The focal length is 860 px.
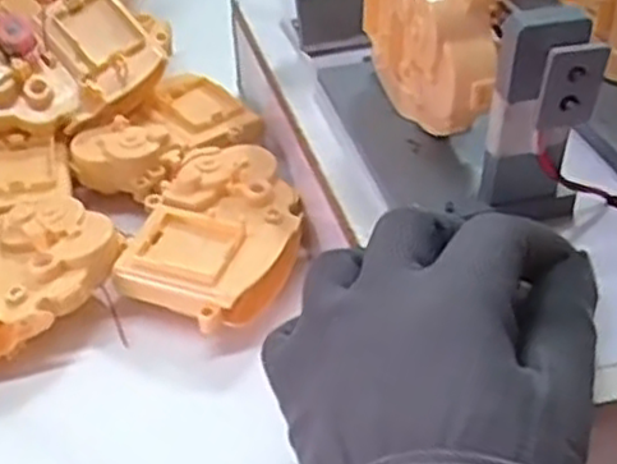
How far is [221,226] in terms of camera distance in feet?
1.279

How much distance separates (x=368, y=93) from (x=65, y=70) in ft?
0.563

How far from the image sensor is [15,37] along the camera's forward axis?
43.9 cm

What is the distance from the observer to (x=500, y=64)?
299 millimetres

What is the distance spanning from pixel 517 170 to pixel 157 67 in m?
0.234

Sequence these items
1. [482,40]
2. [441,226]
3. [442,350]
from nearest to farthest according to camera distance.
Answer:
[442,350] → [441,226] → [482,40]

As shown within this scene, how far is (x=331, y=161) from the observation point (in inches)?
14.48

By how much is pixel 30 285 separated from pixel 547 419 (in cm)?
22.8

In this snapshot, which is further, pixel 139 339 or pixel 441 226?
pixel 139 339

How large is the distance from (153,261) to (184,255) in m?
0.014

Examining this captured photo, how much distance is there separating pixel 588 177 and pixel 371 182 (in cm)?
8.8

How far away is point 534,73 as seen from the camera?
291 mm

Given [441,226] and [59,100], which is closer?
[441,226]

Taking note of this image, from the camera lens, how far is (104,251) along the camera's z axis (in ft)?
1.247

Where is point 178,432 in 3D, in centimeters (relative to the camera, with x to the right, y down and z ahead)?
(-5.1, 7.9, 34.3)

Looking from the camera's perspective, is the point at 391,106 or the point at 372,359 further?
the point at 391,106

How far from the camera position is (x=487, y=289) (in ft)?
0.809

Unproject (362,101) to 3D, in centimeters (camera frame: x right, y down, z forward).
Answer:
(2.4, -5.9, 38.6)

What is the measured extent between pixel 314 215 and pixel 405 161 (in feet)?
0.213

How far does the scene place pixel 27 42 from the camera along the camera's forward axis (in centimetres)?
44.3

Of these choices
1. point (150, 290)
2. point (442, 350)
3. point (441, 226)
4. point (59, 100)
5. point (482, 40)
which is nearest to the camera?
point (442, 350)

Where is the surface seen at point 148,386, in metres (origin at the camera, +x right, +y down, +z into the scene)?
(-0.067, 0.065, 0.362)

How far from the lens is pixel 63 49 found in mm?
458
